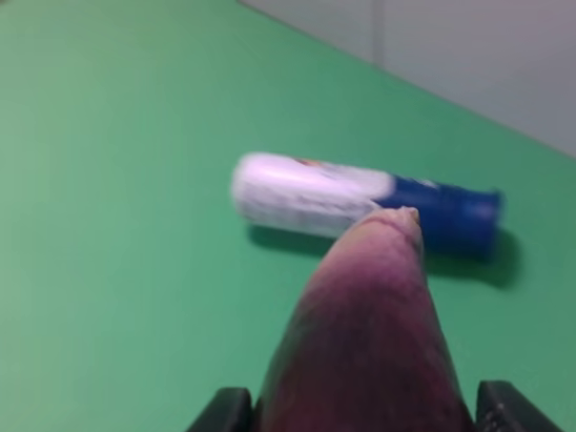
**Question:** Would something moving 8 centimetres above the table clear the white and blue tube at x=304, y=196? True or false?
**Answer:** True

